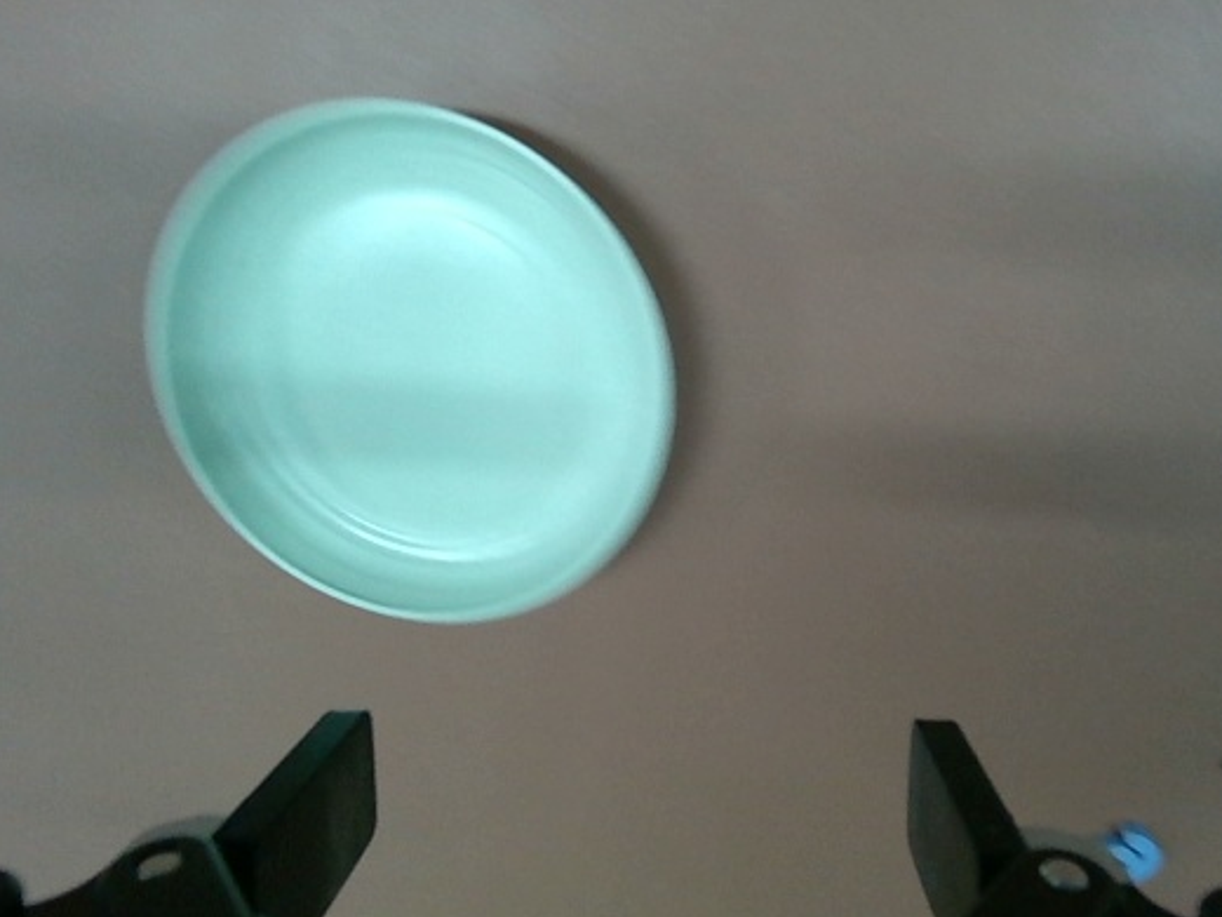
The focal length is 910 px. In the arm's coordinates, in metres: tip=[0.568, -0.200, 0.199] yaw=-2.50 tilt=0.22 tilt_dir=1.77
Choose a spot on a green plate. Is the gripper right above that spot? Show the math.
Green plate: pixel (412, 353)
Going straight down, the gripper lands at: (722, 430)
Error right in the picture ~ -0.121 m
Error up in the picture ~ 0.032 m
Picture right, in the arm's axes = (cos(yaw), sin(yaw)) = (cos(-2.50), sin(-2.50)) = (-0.801, -0.598)
Picture up, in the arm's axes = (-sin(yaw), cos(yaw)) = (0.598, -0.801)
Move = error right * picture right + error up * picture up = -0.121 * (-0.801, -0.598) + 0.032 * (0.598, -0.801) = (0.116, 0.047) m
Target = tip + move = (0.568, -0.200) + (0.116, 0.047) = (0.684, -0.153) m
Length of the move = sqrt(0.116**2 + 0.047**2) = 0.125 m
Lined up (within 0.02 m)? 0.125 >= 0.02, so no
